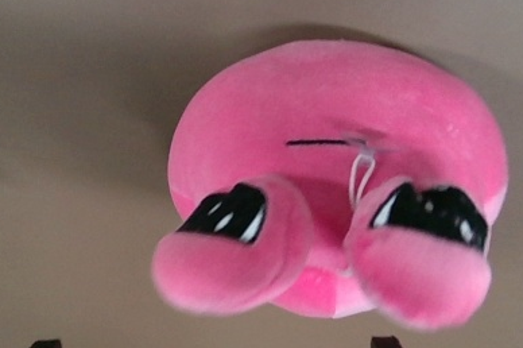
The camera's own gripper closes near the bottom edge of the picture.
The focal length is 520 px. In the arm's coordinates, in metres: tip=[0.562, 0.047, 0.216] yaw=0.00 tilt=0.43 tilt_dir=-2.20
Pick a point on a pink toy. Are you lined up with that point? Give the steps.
Pink toy: at (337, 167)
Going straight down, the gripper lands at: (237, 299)
Gap right in the picture ≈ 0.026 m
Gap up in the picture ≈ 0.025 m
Picture right, in the arm's axes = (cos(yaw), sin(yaw)) = (cos(0.00), sin(0.00)) = (1.000, 0.000)
Picture up, in the arm's axes = (-sin(yaw), cos(yaw)) = (0.000, 1.000)
Move = gap right × picture right + gap up × picture up = 0.026 × (1.000, 0.000) + 0.025 × (0.000, 1.000) = (0.026, 0.025) m
New position = tip + move = (0.562, 0.047) + (0.026, 0.025) = (0.588, 0.072) m
Distance to move = √(0.026² + 0.025²) = 0.036 m
Lined up (within 0.02 m)? 0.036 ≥ 0.02, so no
